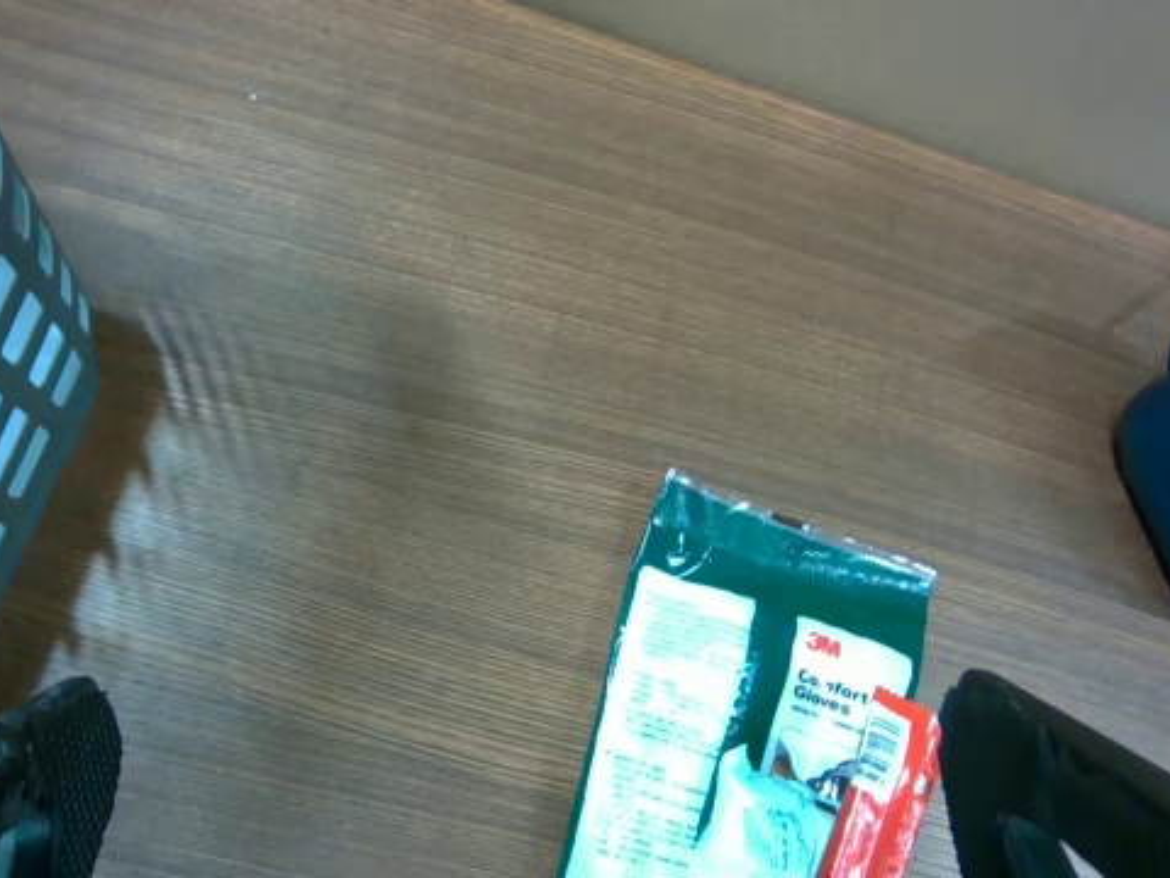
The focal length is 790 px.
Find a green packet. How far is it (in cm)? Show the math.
Position in the image: (776, 613)
Edges: (608, 671), (865, 732)
Span in the image = sqrt((865 - 608)**2 + (732 - 671)**2) = 264 px
True span ~ 11.3 cm
Depth = focal length * true span / span in the image = 790 * 11.3 / 264 = 33.8 cm
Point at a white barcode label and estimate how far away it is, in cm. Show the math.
Position in the image: (883, 752)
Edges: (873, 794), (891, 713)
Span in the image = sqrt((891 - 873)**2 + (794 - 713)**2) = 83 px
True span ~ 3.4 cm
Depth = focal length * true span / span in the image = 790 * 3.4 / 83 = 32.4 cm
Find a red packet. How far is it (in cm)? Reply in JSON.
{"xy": [878, 828], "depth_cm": 32.5}
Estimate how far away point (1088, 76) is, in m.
0.385
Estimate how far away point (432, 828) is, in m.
0.313
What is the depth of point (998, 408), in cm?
40.5
